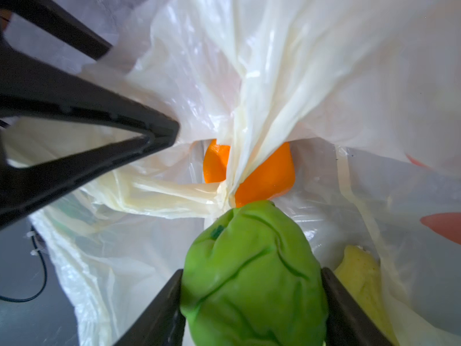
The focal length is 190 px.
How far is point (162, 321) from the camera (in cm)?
6.8
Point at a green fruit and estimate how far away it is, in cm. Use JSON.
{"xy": [253, 299], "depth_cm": 6.8}
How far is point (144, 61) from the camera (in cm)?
8.0
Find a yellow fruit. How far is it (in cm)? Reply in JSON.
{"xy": [360, 270], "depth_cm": 14.1}
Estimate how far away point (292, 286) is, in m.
0.071
